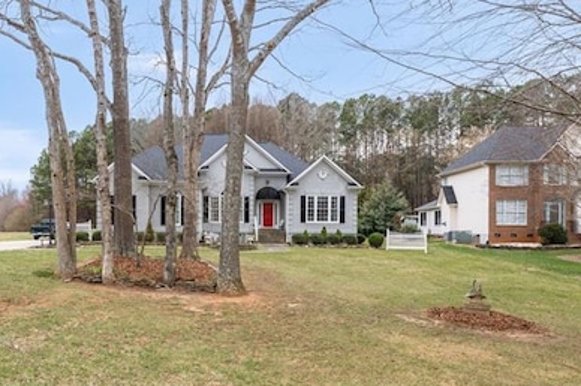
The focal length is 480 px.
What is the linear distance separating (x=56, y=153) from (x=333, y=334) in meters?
6.37

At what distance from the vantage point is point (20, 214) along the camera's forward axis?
4627cm

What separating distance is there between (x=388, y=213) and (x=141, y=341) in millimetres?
30358

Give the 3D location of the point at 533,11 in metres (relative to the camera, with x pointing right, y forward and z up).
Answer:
(1.72, 3.90, 1.30)

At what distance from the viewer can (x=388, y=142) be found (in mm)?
52239

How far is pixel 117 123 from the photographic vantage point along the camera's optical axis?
38.7 feet

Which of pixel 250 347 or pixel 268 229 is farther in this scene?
pixel 268 229

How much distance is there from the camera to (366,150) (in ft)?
177

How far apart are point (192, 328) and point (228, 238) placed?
3293 mm

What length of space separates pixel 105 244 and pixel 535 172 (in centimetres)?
2832

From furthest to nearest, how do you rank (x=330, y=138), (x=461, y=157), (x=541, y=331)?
(x=330, y=138) > (x=461, y=157) > (x=541, y=331)

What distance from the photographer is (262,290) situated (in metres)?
10.1

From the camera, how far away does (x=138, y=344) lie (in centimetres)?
533

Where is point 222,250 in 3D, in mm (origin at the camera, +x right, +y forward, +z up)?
(-1394, 9531, -1172)

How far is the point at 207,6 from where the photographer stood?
44.0ft

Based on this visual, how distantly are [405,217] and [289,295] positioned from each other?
3103 cm

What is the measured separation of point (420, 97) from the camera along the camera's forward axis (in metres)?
4.32

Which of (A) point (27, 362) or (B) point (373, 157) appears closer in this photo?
(A) point (27, 362)

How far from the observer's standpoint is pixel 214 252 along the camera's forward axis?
1886cm

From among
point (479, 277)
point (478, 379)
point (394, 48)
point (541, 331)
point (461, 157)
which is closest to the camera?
point (394, 48)

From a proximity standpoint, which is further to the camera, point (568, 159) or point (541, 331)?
point (568, 159)

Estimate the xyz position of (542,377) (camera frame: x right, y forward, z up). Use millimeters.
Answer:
(2756, 5642, -2069)

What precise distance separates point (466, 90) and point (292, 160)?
25906mm
